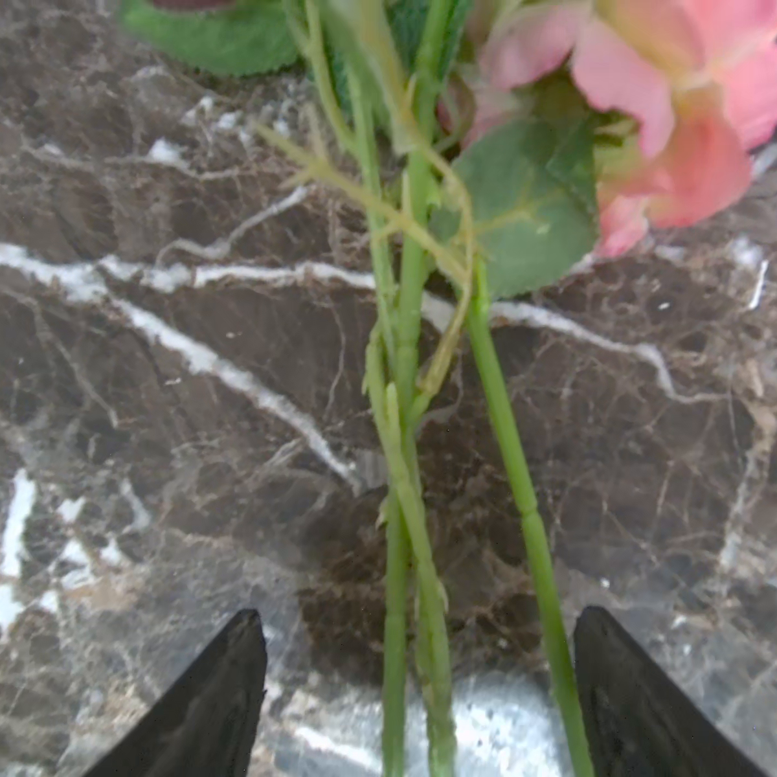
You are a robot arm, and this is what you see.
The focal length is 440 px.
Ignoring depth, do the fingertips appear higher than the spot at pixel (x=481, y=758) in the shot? yes
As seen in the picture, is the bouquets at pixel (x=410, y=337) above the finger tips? yes
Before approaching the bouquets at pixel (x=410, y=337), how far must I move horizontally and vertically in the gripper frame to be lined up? left 0.002 metres; up 0.051 metres
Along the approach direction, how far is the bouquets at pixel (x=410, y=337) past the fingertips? 0.036 metres
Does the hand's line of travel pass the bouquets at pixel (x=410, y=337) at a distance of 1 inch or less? no
